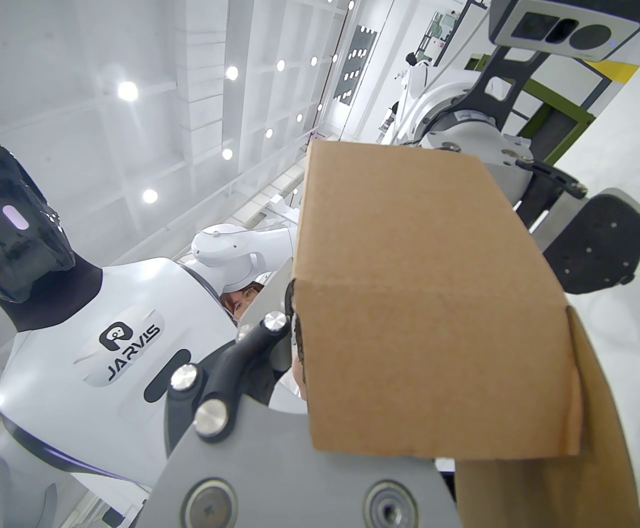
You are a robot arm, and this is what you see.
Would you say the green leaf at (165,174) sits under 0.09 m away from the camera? I'd need a view that shows the green leaf, and this one doesn't.
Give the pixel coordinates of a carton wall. (430,310)
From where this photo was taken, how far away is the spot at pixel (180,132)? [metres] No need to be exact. Depth: 4.2 m.
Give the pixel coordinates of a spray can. This image doesn't seem to have a spray can in it.
